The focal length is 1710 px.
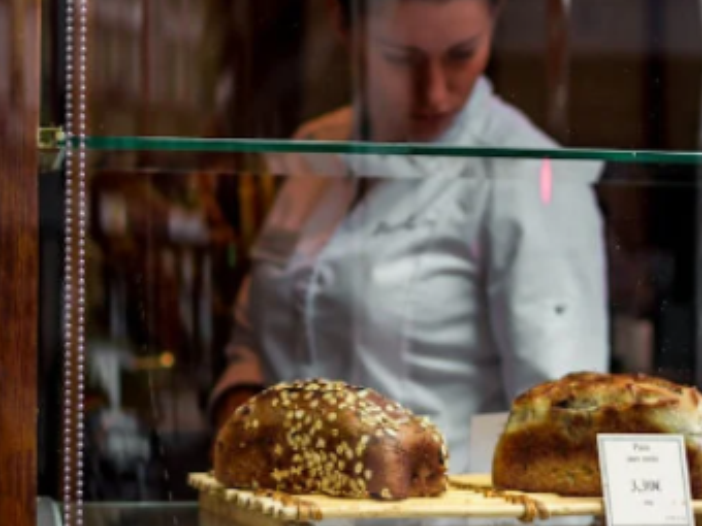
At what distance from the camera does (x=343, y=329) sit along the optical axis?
1.91 m

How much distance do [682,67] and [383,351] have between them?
1.51 ft

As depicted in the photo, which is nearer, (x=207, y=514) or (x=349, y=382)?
(x=207, y=514)

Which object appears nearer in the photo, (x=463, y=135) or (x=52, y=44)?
(x=52, y=44)

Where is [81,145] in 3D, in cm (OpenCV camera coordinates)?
(-21, -9, 134)

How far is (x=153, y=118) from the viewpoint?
1609mm

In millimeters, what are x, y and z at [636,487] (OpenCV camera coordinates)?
(247, 195, 1492)

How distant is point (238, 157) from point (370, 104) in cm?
27

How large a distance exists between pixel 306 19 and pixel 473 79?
192 mm

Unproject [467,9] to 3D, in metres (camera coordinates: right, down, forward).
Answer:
(0.13, -0.28, 1.89)

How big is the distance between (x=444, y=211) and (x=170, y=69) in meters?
0.39

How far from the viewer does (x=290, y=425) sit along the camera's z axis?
156cm

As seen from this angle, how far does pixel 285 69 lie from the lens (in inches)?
71.8

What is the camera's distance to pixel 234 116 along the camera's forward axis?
1.79m

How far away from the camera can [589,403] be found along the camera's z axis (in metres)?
1.58

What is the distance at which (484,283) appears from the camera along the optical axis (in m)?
1.96

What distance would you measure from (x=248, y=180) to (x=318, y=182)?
0.11 meters

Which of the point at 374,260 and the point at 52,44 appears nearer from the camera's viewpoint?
the point at 52,44

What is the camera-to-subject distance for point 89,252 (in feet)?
5.66

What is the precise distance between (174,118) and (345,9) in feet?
0.99

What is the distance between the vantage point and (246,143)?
1.48m
